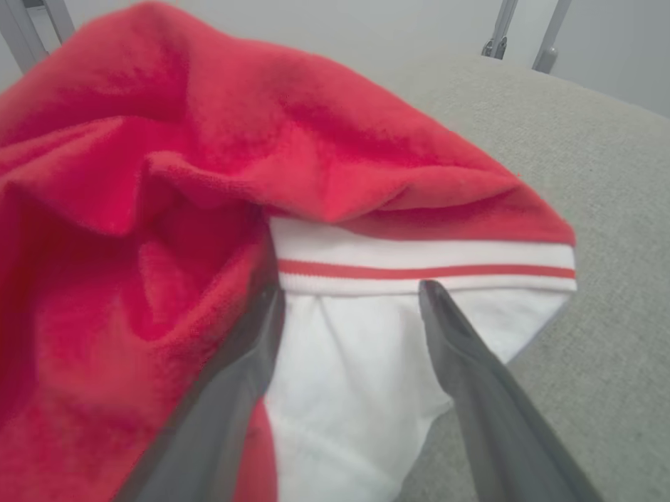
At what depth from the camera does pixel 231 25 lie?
1.790 ft

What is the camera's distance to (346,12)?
25.81 inches

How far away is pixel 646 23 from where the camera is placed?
625 mm

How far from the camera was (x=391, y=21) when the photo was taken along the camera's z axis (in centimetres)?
70.2

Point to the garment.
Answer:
[117,208]

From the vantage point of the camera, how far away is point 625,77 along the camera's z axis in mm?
719

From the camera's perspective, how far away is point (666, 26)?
2.065ft

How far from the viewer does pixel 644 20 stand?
2.038 ft

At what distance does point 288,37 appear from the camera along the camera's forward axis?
614 mm
